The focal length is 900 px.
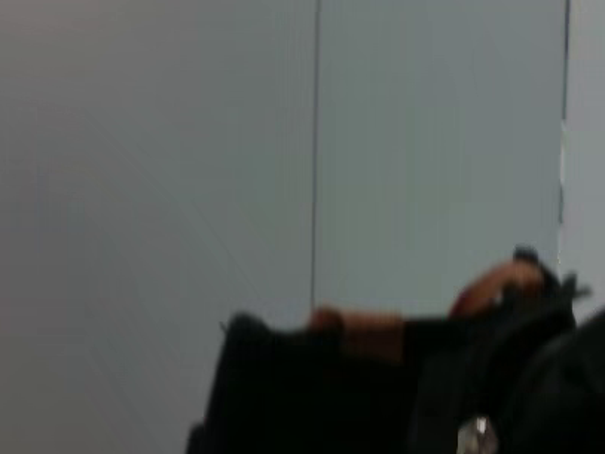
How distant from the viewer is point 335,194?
2.110 ft

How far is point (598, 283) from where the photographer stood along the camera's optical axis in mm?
966

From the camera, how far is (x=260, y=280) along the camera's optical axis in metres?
0.583

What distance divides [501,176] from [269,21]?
0.343m

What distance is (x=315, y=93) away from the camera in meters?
0.620

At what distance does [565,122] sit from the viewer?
0.954m

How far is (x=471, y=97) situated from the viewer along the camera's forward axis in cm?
79.4

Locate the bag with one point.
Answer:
[318,445]

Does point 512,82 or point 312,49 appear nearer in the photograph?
point 312,49

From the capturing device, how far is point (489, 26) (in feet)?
2.670

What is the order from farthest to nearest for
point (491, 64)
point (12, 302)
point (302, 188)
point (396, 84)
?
1. point (491, 64)
2. point (396, 84)
3. point (302, 188)
4. point (12, 302)

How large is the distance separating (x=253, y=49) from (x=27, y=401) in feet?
0.829

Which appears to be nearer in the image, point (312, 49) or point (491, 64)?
point (312, 49)

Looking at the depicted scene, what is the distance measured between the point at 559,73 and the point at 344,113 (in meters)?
0.373

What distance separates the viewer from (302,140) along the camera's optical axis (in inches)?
24.02

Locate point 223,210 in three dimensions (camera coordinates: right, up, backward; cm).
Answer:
(-4.8, 1.0, -55.2)

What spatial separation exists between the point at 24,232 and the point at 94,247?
0.044 meters

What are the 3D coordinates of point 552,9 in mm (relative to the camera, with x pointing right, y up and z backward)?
(249, 217, -911)
